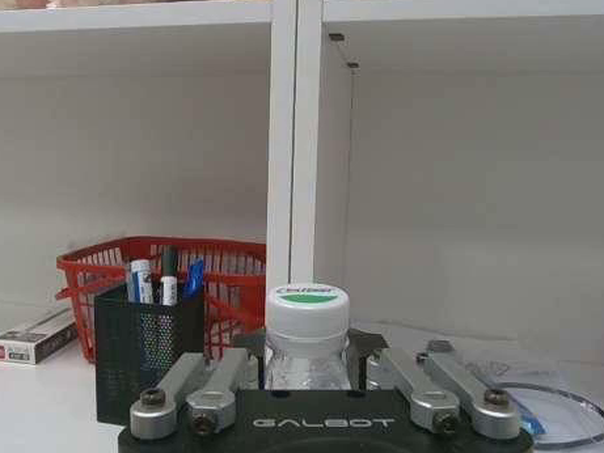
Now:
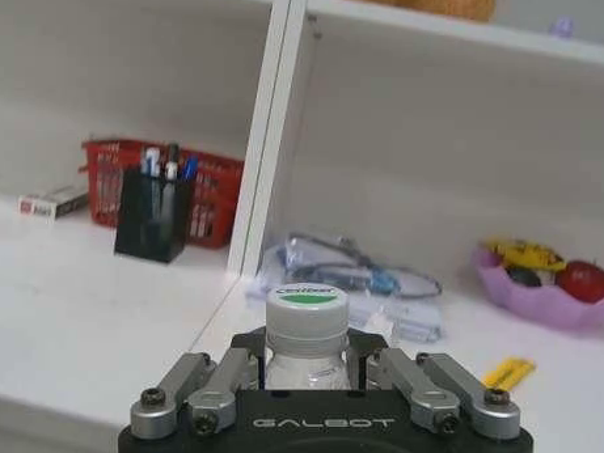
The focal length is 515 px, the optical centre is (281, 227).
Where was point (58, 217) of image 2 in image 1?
[41, 360]
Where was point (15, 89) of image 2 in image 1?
[1, 196]
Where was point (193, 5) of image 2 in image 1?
[177, 56]
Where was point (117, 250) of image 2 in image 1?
[98, 417]
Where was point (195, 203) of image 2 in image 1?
[212, 322]
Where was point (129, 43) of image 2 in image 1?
[120, 120]
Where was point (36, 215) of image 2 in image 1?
[12, 361]
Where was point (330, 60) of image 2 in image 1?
[376, 96]
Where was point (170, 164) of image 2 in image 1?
[166, 279]
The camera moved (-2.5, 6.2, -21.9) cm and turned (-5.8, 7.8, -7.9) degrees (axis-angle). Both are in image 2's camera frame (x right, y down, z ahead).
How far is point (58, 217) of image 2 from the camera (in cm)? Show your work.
In image 1: (41, 360)
Lens distortion: small
Without the rotation = (41, 360) rotated by (5.8, -7.8, 7.9) degrees = (-59, 273)
Parallax in x = -59 - 58 = -117 px
Pixels from centre = -59 - 281 = -340 px
Depth = (focal length × move right - pixels from centre × move ahead) / parallax = (515 × (-2.5) - (-340) × (-21.9)) / (-117) = (-1287.5 - 7446) / (-117) = -8733.5 / (-117) = 74.6 cm
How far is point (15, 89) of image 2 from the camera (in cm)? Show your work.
In image 1: (1, 196)
Lens distortion: small
Without the rotation = (1, 196) rotated by (5.8, -7.8, 7.9) degrees = (-91, 90)
Parallax in x = -91 - 15 = -106 px
Pixels from centre = -91 - 281 = -372 px
Depth = (focal length × move right - pixels from centre × move ahead) / parallax = (515 × (-2.5) - (-372) × (-21.9)) / (-106) = (-1287.5 - 8146.8) / (-106) = -9434.3 / (-106) = 89.0 cm
